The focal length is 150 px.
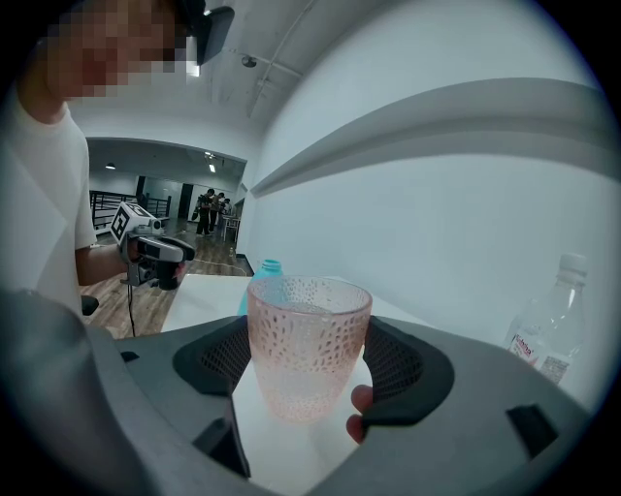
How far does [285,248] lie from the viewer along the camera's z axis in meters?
1.40

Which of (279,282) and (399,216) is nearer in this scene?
(279,282)

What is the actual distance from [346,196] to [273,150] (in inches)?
59.95

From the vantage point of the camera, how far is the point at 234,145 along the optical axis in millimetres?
2695

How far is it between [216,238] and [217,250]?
137.7cm

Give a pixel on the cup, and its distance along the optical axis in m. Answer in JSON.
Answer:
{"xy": [309, 349], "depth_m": 0.060}

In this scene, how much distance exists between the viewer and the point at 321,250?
36.51 inches

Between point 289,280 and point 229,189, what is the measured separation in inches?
224.13

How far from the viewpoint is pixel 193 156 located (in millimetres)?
3765

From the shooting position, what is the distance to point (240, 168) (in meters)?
4.41

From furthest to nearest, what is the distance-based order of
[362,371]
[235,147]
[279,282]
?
[235,147]
[362,371]
[279,282]

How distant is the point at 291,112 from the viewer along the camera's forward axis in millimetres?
1389

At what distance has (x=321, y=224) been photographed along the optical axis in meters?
0.96

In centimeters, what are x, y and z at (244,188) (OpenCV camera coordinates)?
(-153.2, -136.1, 320.3)

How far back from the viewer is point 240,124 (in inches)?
102.40

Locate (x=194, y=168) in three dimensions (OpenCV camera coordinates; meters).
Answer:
(-3.882, -2.646, 3.918)

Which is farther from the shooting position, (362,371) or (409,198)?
(409,198)

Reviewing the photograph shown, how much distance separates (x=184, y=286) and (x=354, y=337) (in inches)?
15.97
